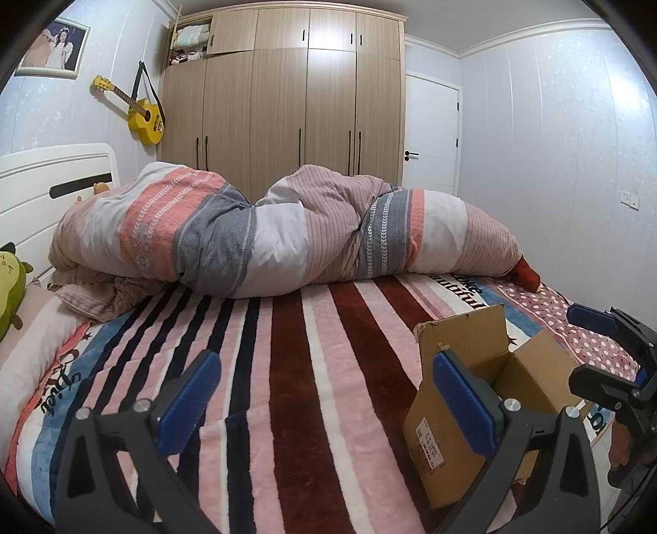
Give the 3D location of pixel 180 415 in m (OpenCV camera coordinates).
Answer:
(-0.052, 0.049, 0.069)

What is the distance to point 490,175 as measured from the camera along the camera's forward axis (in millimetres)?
2085

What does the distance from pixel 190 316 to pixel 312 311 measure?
1.008ft

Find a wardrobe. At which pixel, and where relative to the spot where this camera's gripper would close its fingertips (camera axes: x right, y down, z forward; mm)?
[304, 103], offset (-183, -1439, 1540)

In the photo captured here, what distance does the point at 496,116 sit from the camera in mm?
1731

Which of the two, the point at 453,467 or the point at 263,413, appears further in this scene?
the point at 263,413

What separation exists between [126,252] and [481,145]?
9.996 feet

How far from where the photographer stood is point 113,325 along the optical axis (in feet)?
1.536

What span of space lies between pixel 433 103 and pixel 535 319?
278.9 cm

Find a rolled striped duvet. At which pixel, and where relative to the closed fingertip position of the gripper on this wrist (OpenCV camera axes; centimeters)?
[288, 238], offset (-9.2, -12.7, 45.5)

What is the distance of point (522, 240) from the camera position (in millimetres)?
1787

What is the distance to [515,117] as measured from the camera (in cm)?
149.5

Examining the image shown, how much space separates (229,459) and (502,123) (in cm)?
293.9

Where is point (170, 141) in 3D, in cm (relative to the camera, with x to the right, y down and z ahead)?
(-132.6, -115.5, 159.8)

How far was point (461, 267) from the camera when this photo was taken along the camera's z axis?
0.706m

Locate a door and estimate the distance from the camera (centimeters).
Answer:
(431, 136), 238.6 centimeters

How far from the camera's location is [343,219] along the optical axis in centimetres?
65.0

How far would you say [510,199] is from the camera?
186.3 cm

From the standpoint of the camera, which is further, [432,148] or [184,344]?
[432,148]

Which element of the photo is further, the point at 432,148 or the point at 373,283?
the point at 432,148
